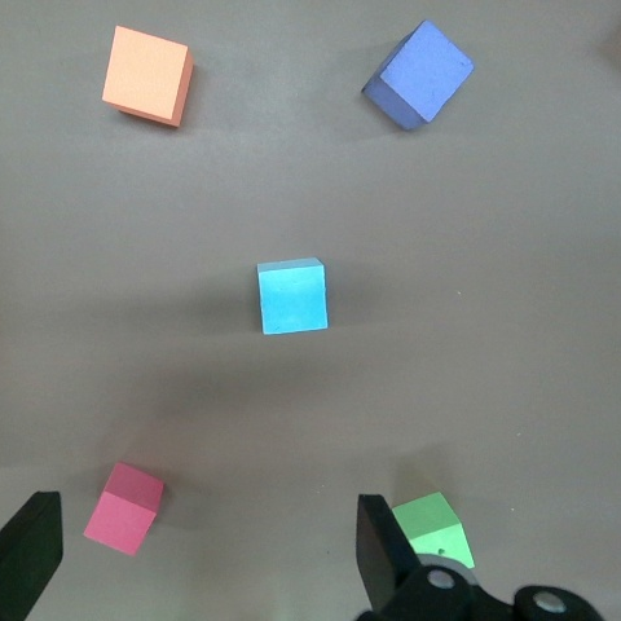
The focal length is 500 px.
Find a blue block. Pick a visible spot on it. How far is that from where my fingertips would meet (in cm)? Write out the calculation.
Where the fingertips would meet: at (211, 505), depth ≈ 16.4 cm
Blue block: at (424, 70), depth ≈ 41.8 cm
Forward = object depth - fingertip depth = 41.8 - 16.4 = 25.4 cm
Right of the fingertips ≈ 16.3 cm
Down from the fingertips ≈ -26.9 cm
Total distance = √(forward² + right² + down²) = √(25.4² + 16.3² + (-26.9)²) = 40.4 cm
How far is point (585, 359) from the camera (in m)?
0.550
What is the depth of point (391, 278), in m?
0.523
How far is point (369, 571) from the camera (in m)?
0.130
